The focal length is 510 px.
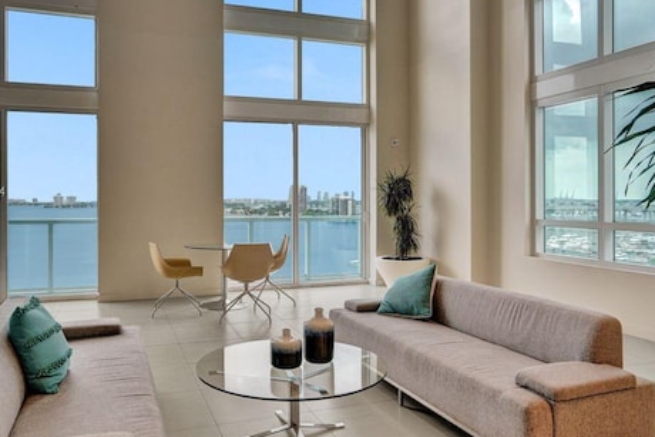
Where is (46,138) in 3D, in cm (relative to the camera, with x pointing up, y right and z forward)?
(102, -360, 622)

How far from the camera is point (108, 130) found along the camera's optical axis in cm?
626

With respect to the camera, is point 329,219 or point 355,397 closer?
point 355,397

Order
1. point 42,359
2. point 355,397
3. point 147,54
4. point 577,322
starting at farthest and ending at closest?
point 147,54 > point 355,397 > point 577,322 > point 42,359

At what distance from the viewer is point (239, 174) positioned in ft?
23.5

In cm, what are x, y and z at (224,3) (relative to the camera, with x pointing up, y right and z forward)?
(300, -144, 688)

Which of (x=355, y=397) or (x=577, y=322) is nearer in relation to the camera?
(x=577, y=322)

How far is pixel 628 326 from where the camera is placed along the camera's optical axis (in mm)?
5187

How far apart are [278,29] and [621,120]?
449 cm

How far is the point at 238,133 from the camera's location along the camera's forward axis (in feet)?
23.4

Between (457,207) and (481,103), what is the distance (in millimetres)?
1366

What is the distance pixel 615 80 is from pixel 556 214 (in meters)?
1.58

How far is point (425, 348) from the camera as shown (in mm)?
3221

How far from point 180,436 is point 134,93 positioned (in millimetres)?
4778

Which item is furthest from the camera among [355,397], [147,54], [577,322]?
[147,54]

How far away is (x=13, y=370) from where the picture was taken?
2251 mm

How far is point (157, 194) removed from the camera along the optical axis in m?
6.52

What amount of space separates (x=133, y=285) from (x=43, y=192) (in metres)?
1.64

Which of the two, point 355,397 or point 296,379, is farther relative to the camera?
point 355,397

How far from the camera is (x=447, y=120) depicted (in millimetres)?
7026

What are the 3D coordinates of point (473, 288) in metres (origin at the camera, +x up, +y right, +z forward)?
(-0.49, 1.03, 3.78)

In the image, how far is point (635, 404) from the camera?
2.64 m

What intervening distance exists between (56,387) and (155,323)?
9.55ft
